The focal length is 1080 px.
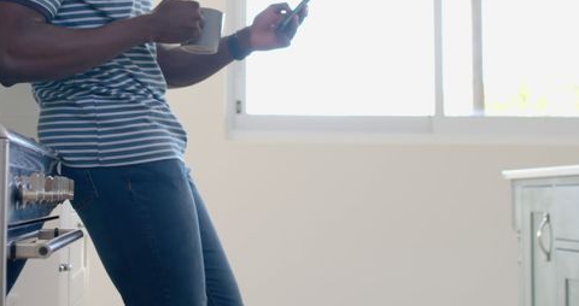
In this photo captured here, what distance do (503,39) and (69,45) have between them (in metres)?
3.17

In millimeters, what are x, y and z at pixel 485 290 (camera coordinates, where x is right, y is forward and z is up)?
(737, 4274, -522)

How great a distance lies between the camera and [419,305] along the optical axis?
4.26 meters

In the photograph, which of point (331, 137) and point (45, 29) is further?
point (331, 137)

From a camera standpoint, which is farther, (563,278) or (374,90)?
(374,90)

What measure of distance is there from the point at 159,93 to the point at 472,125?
2.86 m

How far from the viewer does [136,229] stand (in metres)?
1.51

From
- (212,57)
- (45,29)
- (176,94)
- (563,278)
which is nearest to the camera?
(45,29)

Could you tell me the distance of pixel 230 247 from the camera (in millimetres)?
4166

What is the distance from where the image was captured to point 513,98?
174 inches

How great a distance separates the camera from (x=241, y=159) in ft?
13.7

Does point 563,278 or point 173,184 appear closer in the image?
point 173,184

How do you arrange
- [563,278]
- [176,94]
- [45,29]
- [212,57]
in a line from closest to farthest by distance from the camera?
[45,29] → [212,57] → [563,278] → [176,94]

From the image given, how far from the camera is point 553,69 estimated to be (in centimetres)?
444

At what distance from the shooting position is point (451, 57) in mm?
4376

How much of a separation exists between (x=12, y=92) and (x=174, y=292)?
3.46 ft

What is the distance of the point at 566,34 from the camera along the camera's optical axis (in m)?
4.45

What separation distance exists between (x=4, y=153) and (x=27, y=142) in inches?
3.3

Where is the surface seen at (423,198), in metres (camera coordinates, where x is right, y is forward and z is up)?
(0.51, 4.28, -0.17)

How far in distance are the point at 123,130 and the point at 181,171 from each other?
0.36 feet

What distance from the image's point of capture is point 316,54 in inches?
171

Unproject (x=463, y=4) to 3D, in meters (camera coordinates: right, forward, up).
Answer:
(0.69, 4.40, 0.60)

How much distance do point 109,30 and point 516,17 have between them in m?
3.16
